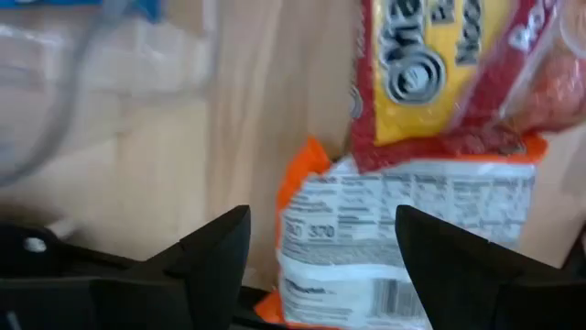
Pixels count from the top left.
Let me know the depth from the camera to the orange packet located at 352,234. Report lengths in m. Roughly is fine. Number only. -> 0.14
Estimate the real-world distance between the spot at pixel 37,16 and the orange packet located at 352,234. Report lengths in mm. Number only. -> 185
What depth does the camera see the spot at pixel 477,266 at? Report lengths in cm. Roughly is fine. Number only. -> 6
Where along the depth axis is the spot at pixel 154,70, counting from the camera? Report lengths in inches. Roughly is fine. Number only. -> 6
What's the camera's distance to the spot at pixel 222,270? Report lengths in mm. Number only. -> 78
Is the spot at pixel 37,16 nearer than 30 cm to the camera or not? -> yep
